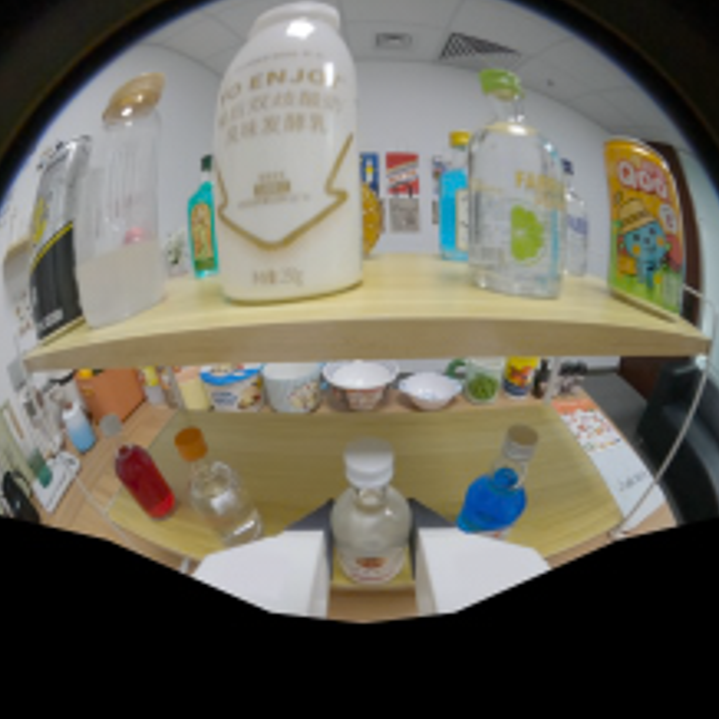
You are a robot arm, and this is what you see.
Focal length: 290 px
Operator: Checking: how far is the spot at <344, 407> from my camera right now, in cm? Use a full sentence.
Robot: The depth of the spot at <344, 407> is 59.5 cm.
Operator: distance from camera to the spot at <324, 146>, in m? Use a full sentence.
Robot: The z-distance from the camera to the spot at <324, 146> is 0.065 m.
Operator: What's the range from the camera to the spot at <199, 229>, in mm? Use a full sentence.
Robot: The spot at <199, 229> lies at roughly 169 mm from the camera.
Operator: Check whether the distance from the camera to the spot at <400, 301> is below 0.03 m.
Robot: no
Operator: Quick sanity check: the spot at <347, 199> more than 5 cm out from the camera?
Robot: yes
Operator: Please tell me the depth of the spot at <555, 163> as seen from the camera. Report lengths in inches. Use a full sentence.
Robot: The spot at <555, 163> lies at roughly 2.5 in from the camera.
